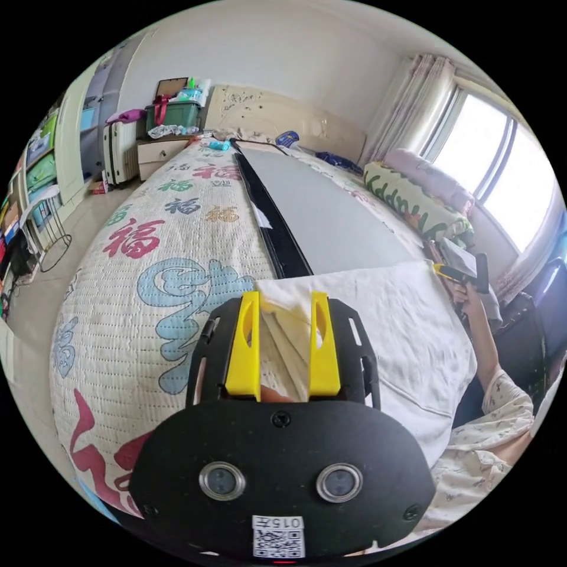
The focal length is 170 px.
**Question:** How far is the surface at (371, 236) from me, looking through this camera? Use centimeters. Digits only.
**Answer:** 66.0

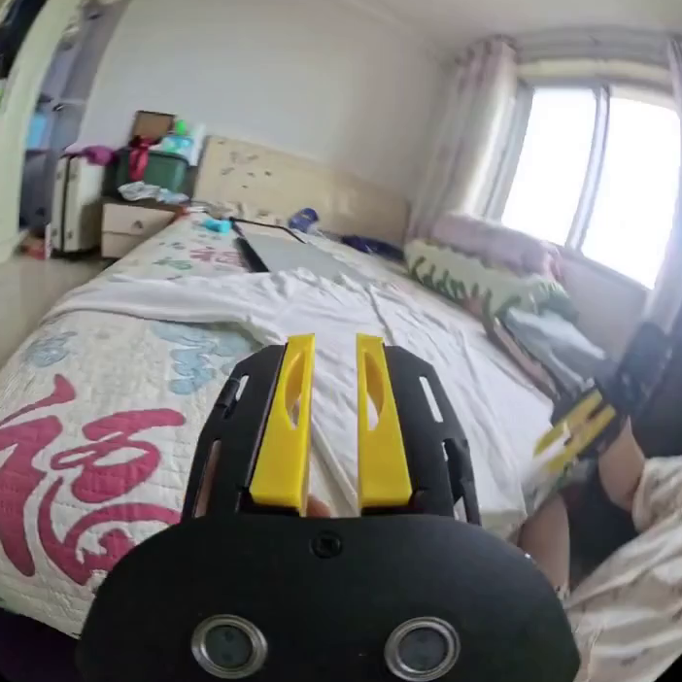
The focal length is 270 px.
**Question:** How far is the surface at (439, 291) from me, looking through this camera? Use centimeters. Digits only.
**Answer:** 229.8

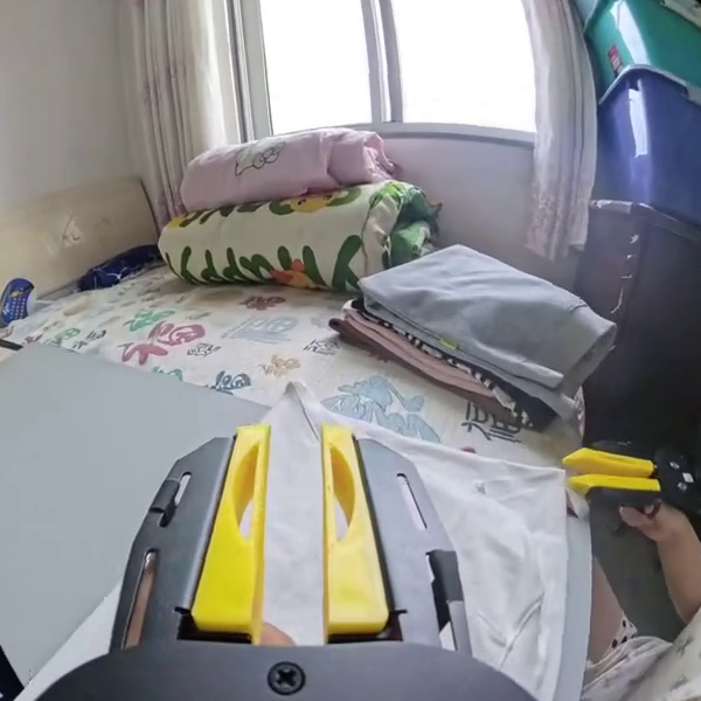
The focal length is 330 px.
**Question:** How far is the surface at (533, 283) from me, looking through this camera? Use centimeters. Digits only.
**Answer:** 87.2

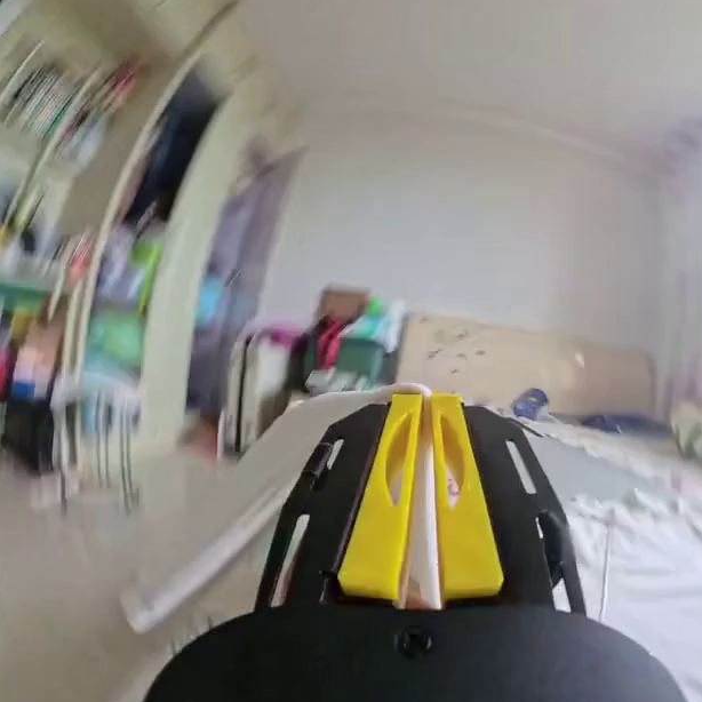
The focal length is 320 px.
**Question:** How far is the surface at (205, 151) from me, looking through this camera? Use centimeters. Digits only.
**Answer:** 273.5

